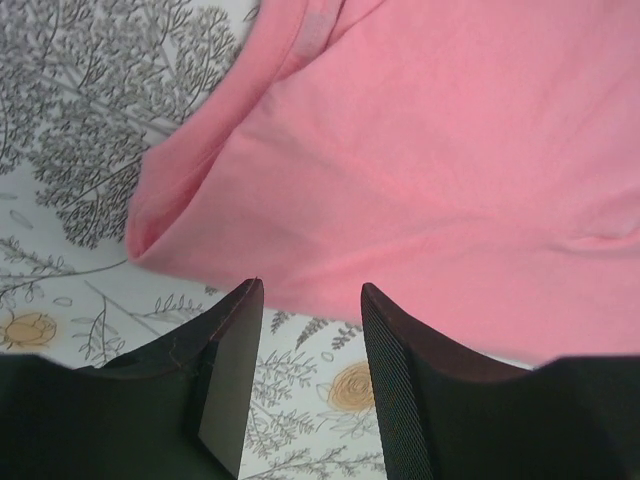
Input: Let me know the depth of the point at (266,398). Report lengths in cm. Number only.
Output: 22.2
Input: Let me know the depth of the point at (35,95). Report lengths in cm. Number only.
Output: 13.4
Input: Need to know how much deeper the point at (565,230) is than the point at (467,436). Report lengths in cm. Number only.
Output: 16.1
Input: how far away is the point at (312,273) from the camera in this shot
Report lengths in cm. Number only.
Output: 19.3
Input: Report the depth value at the point at (347,348). Report lengths in cm. Number only.
Output: 22.1
